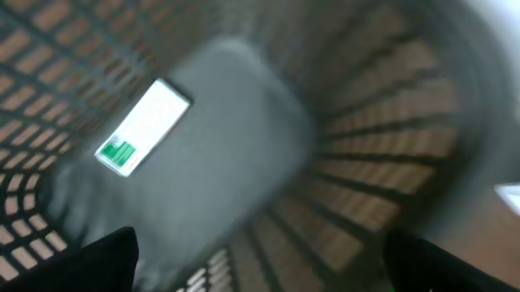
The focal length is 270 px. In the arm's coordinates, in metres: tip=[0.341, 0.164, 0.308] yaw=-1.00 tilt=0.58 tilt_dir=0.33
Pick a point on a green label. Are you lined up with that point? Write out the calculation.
Green label: at (118, 150)
Going straight down, the gripper lands at: (229, 189)
Offset right in the picture ~ -0.151 m
Offset up in the picture ~ 0.052 m
Picture right, in the arm's axes = (cos(yaw), sin(yaw)) = (cos(-1.00), sin(-1.00)) = (0.540, -0.841)
Picture up, in the arm's axes = (-sin(yaw), cos(yaw)) = (0.841, 0.540)
Move = offset right * picture right + offset up * picture up = -0.151 * (0.540, -0.841) + 0.052 * (0.841, 0.540) = (-0.038, 0.155) m
Target = tip + move = (0.341, 0.164) + (-0.038, 0.155) = (0.303, 0.319) m
Length of the move = sqrt((-0.038)**2 + 0.155**2) = 0.160 m
Lined up (within 0.02 m)? 0.160 >= 0.02, so no
